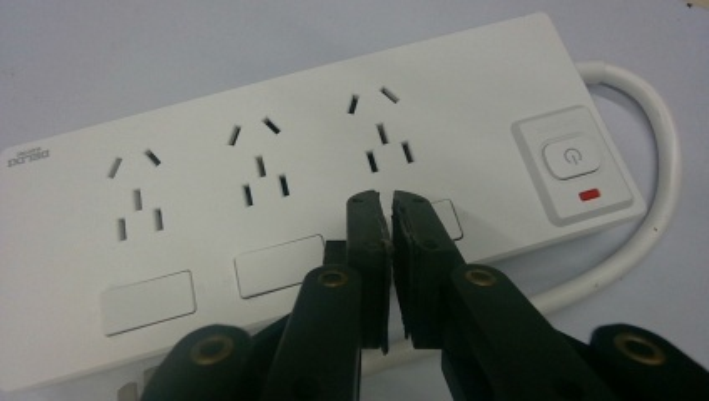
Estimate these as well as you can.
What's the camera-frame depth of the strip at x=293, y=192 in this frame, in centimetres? 12.5 cm
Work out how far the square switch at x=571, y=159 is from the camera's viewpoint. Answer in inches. 4.8 in
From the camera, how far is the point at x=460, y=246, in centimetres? 11.8 cm
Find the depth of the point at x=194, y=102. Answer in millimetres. 137 mm
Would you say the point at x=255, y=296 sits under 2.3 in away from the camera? No
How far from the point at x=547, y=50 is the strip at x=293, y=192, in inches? 4.3 in
